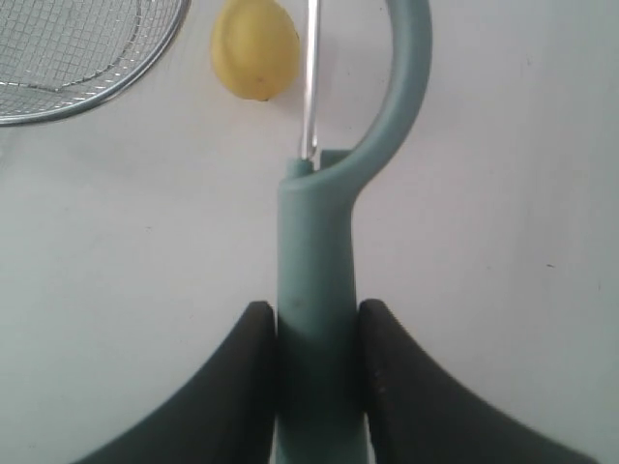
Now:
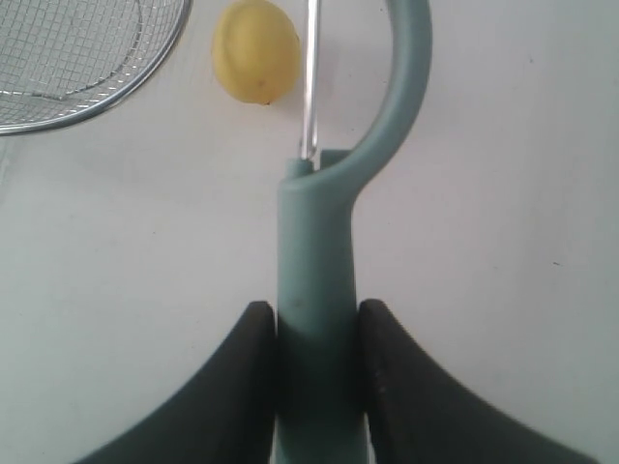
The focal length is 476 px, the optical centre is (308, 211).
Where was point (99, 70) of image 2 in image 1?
[96, 62]
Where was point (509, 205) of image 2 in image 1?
[504, 207]
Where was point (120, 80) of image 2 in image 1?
[117, 73]
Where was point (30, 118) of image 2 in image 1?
[25, 109]
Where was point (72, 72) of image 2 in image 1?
[68, 65]
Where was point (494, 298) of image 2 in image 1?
[488, 299]
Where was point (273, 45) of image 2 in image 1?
[272, 42]
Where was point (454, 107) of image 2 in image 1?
[451, 108]
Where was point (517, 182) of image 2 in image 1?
[513, 184]
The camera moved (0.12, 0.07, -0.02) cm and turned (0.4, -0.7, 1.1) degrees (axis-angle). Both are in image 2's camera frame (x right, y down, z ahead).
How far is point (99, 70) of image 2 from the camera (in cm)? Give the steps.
Same point in image 1: (96, 62)
Lens distortion: small
Corrected for the turn = (96, 62) rotated by (-0.4, 0.7, -1.1) degrees = (101, 70)
Shift in x = 101 − 99 = 2 px, too small to triangulate
Depth by eye ≈ 33.3 cm
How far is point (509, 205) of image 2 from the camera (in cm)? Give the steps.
Same point in image 1: (504, 207)
Lens distortion: small
Corrected for the turn = (504, 207) rotated by (-0.4, 0.7, -1.1) degrees = (511, 206)
Shift in x = 511 − 509 = 2 px, too small to triangulate
Depth by eye ≈ 33.7 cm
